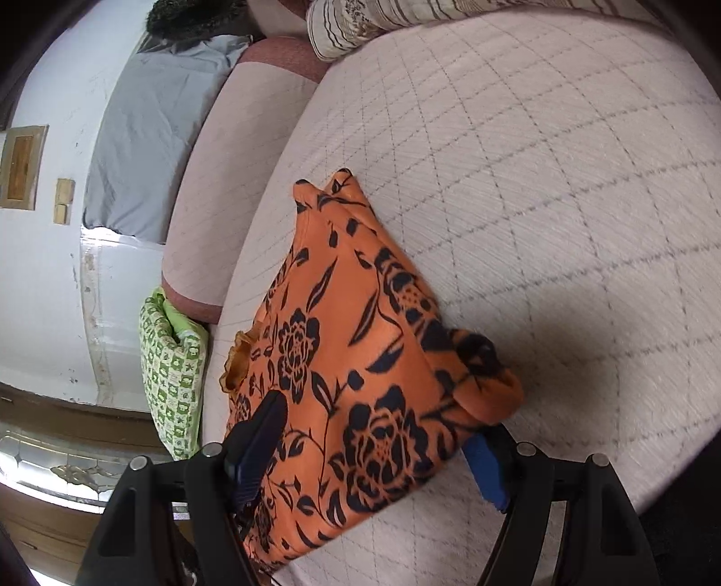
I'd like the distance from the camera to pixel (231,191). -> Approx. 57.6 centimeters
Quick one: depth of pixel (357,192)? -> Approx. 23.4 centimeters
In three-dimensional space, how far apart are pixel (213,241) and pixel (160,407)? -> Approx. 56.3 centimeters
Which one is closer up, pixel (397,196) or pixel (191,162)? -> Pixel (397,196)
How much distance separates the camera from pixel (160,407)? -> Approx. 66.7 centimeters
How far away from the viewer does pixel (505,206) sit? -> Approx. 13.4 centimeters
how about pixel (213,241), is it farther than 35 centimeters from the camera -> Yes
